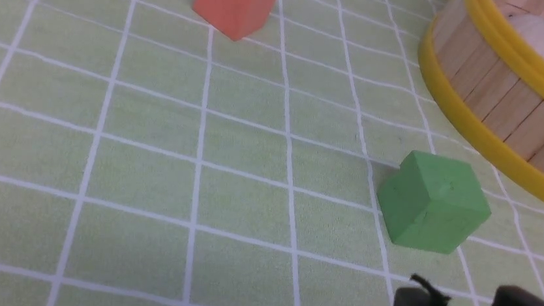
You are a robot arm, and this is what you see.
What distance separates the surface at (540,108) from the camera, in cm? 35.8 cm
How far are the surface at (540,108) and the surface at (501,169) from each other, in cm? 4.5 cm
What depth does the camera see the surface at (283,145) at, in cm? 31.1 cm
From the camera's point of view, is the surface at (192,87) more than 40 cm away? no
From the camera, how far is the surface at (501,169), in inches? 15.0 in
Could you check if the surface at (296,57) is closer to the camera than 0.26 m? no
